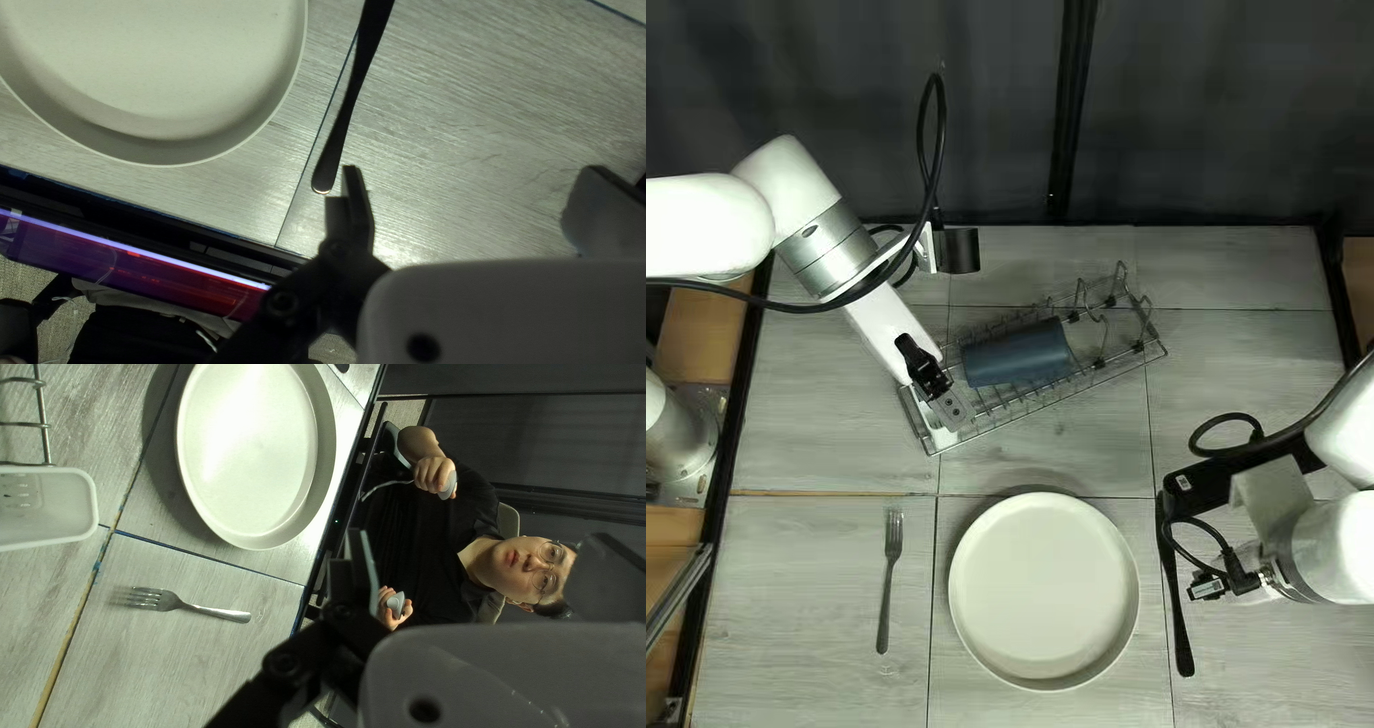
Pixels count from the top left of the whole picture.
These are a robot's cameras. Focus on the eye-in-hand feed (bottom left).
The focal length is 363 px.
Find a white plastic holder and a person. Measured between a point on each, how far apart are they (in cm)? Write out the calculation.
White plastic holder: pixel (47, 507), depth ≈ 27.4 cm
Person: pixel (438, 533), depth ≈ 86.2 cm
Gap in the image plane ≈ 48.6 cm
Depth gap = 86.2 − 27.4 = 58.8 cm
Total distance = √(gap in the image plane² + depth gap²) = √(48.6² + 58.8²) = 76.3 cm
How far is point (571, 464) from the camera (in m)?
1.94
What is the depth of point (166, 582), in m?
0.39
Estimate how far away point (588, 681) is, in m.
0.07
